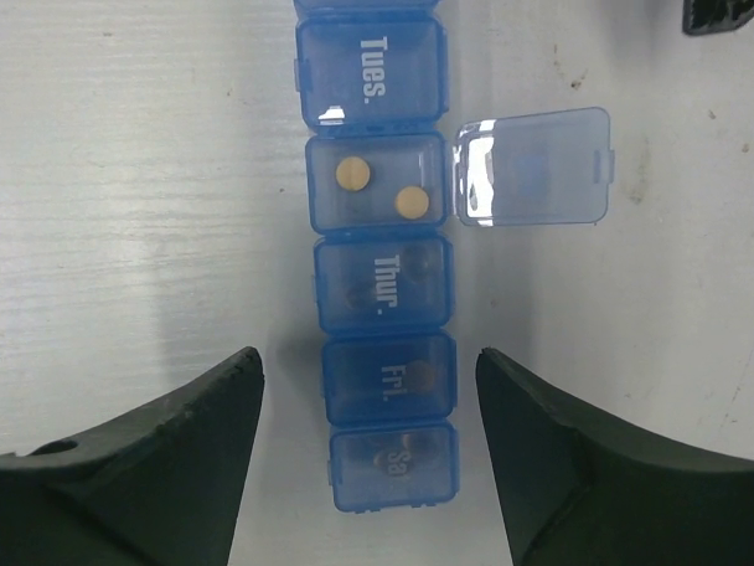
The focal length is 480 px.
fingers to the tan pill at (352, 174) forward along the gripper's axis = 0.030 m.
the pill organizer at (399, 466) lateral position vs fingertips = Right by 0.009 m.
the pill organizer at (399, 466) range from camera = 0.145 m.
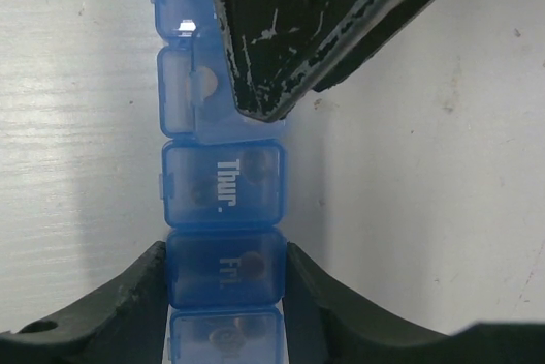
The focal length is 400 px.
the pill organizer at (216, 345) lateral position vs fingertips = Left by 0.003 m.
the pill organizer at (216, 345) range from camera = 0.138 m.
